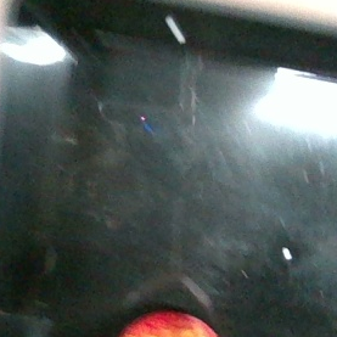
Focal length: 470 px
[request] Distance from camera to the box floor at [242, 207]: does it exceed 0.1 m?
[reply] yes
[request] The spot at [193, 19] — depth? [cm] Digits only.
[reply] 20.8
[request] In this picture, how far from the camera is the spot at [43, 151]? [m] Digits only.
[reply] 0.265
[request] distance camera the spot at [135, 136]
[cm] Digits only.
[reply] 26.7
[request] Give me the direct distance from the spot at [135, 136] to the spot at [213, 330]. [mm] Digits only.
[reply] 125
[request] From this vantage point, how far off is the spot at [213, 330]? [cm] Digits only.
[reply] 28.3
